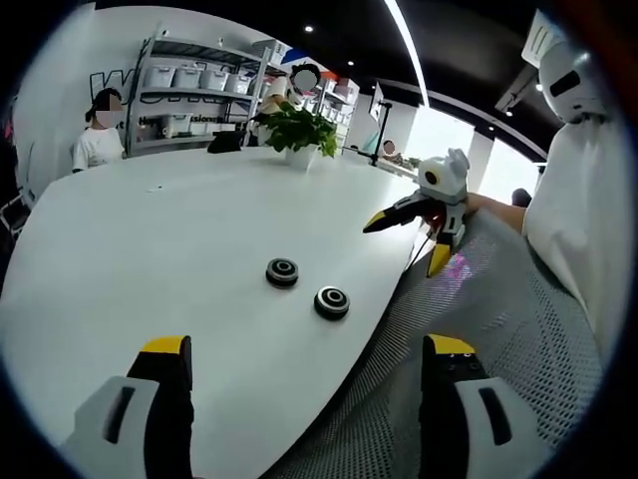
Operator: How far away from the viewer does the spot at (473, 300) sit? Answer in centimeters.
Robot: Close to 17.5 cm.
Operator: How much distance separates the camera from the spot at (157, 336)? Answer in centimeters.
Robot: The spot at (157, 336) sits about 15.3 cm away.
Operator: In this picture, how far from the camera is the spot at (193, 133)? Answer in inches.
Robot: It's roughly 77.0 in from the lens.
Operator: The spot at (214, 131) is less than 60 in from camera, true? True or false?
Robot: False.
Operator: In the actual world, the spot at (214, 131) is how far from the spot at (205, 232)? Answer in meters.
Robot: Roughly 2.588 m in a straight line.
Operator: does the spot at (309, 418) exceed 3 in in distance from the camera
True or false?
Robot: True.
